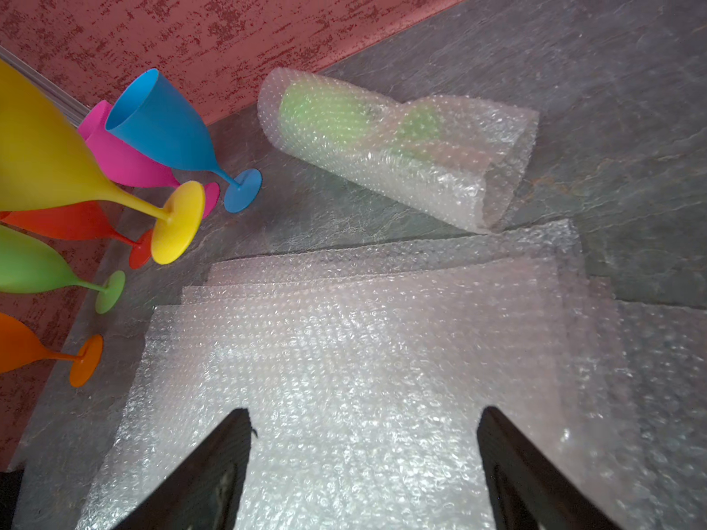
Question: Would shifting the green goblet seen at (322, 114) to the right be the way to align it with the stationary gripper?
Answer: yes

Question: Going by the photo, to move the bubble wrap sleeve seen at (446, 182) to where the green goblet seen at (322, 114) is, would you go right or left?
Answer: left

Question: Will the fingertips stop short of the bubble wrap sleeve seen at (446, 182) if the gripper is pushed forward 3 inches?
Answer: yes

